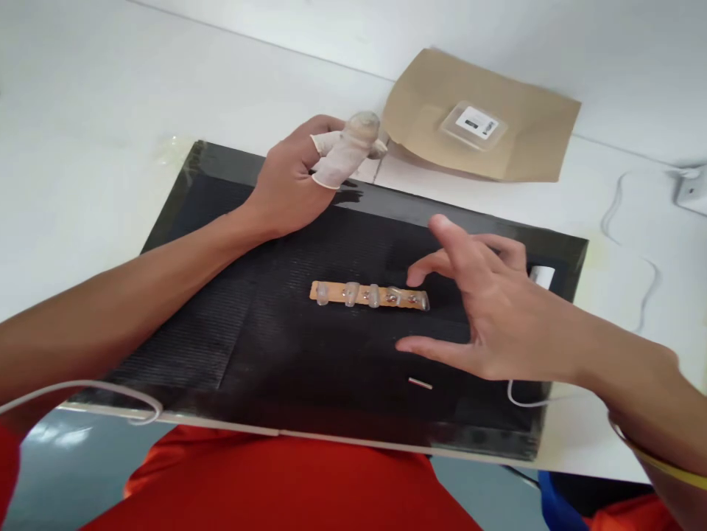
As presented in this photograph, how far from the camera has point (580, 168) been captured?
27.7 centimetres

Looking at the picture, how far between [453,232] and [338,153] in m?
0.091

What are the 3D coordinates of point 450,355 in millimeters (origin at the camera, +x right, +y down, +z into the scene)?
(66, 80, 157)

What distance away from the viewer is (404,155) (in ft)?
0.806

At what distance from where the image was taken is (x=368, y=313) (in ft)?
0.749

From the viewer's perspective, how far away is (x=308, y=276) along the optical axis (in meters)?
0.224

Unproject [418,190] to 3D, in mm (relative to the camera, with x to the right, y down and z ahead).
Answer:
(70, -106, 248)

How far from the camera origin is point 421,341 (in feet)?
0.547

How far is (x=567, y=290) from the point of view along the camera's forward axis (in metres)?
0.273

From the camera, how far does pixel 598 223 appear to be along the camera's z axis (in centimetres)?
28.0

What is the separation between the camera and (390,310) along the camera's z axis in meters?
0.230

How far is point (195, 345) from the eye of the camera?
0.661 ft

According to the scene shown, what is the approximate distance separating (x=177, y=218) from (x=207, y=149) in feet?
0.304

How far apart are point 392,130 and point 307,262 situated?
21.0cm

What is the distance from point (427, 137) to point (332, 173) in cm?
18.4

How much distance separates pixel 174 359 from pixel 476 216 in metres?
0.355

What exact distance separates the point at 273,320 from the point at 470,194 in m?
0.271

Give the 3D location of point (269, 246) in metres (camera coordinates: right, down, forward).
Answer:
(-0.082, -0.025, 0.221)
